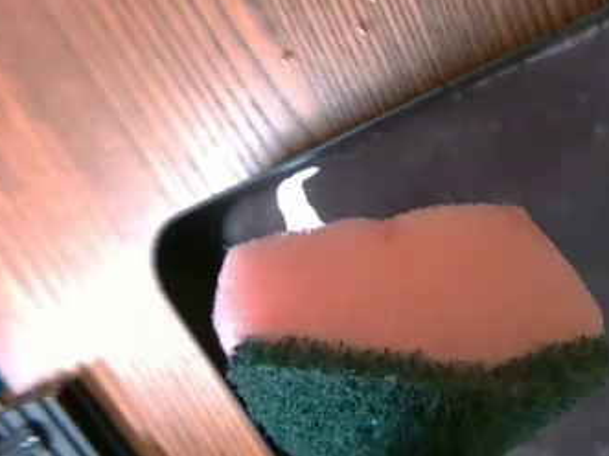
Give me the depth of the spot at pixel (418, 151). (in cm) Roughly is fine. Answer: ~20 cm
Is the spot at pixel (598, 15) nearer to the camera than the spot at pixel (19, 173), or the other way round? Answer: The spot at pixel (598, 15)
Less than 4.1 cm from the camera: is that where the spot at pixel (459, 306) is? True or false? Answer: False
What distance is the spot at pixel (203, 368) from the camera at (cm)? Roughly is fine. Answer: ~30 cm
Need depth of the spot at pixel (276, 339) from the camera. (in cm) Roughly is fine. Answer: ~6 cm
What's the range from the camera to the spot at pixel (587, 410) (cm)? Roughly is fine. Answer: ~22 cm
